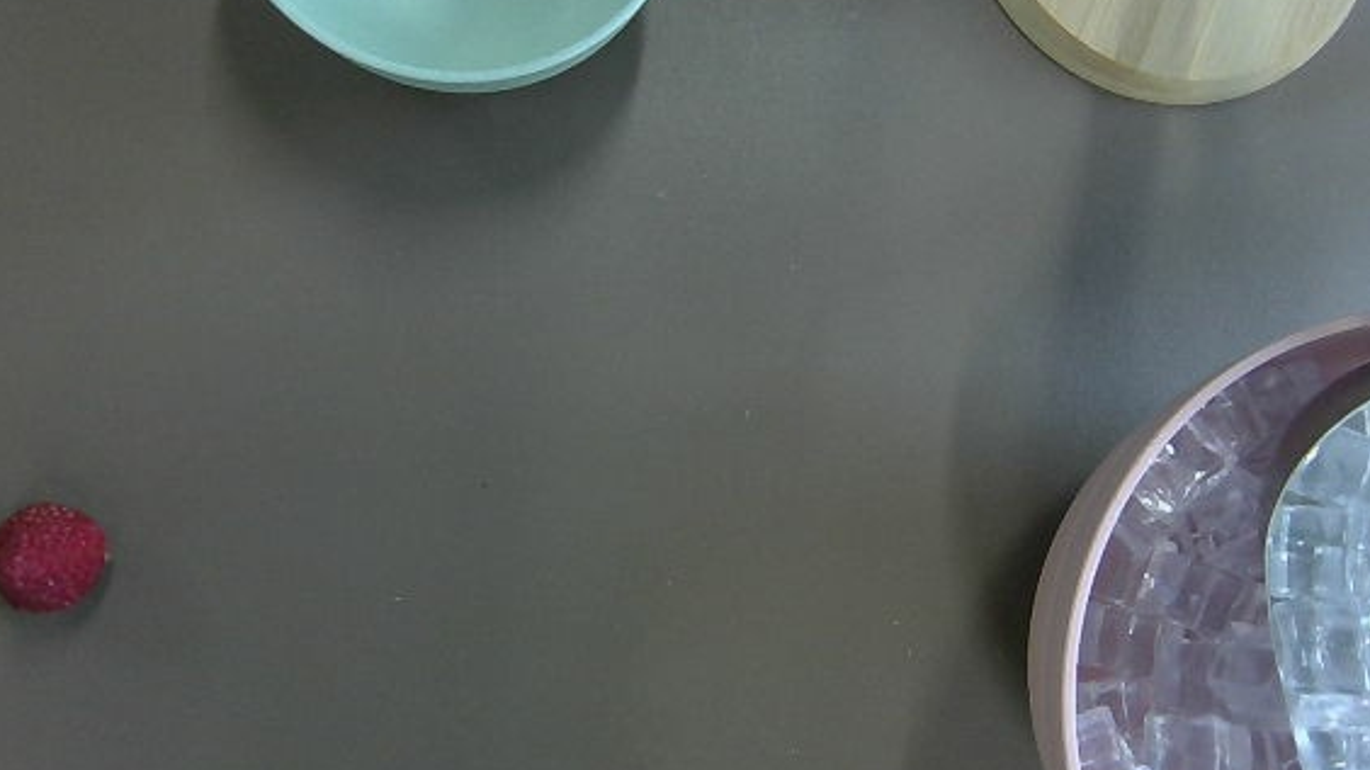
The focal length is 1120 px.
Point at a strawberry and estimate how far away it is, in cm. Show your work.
Position in the image: (47, 555)
Edge pixels: (7, 517), (84, 594)
Size in pixels = √((84 - 7)² + (594 - 517)²) = 109 px
True size ≈ 3.0 cm
Distance from the camera = focal length · true size / size in pixels = 1120 · 3.0 / 109 = 30.8 cm
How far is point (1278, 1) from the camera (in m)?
0.387
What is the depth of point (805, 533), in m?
0.366
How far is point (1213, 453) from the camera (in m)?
0.308
